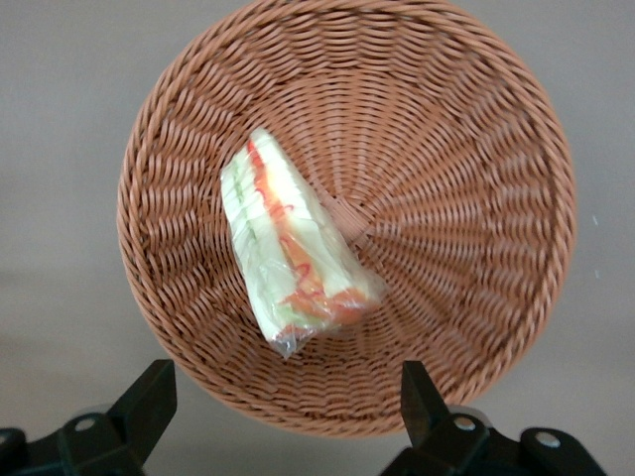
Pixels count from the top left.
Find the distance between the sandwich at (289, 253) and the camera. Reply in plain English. Roughly 0.19 m.
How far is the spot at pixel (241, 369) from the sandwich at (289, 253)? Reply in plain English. Approximately 0.13 m.
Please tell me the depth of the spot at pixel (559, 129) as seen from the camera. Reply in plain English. Approximately 0.23 m.
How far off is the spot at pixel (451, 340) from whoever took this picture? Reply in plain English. Close to 0.28 m.
